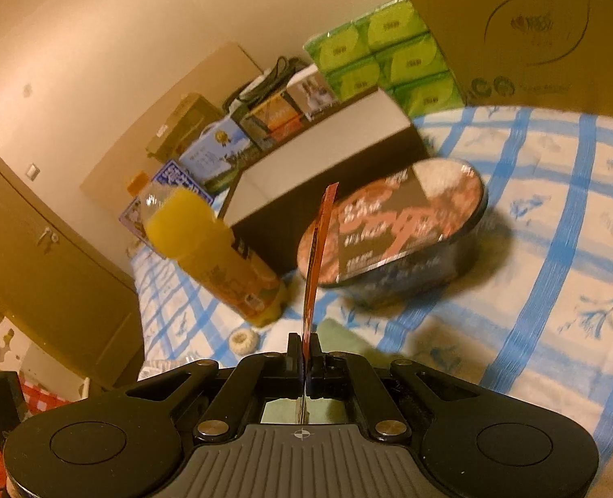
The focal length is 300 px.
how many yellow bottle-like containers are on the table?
just one

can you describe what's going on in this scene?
a black gripper is reaching over a table with a blue and white checked cloth, and the view is tilted. on the table there's a yellow container, a round tub with a picture on its lid, a dark box with a pale top and some green packs. a brown door and a plain wall are off to the left.

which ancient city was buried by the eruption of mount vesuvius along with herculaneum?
pompeii

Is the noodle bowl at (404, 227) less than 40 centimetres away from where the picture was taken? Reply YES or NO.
YES

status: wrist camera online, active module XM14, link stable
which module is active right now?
the active module is XM14.

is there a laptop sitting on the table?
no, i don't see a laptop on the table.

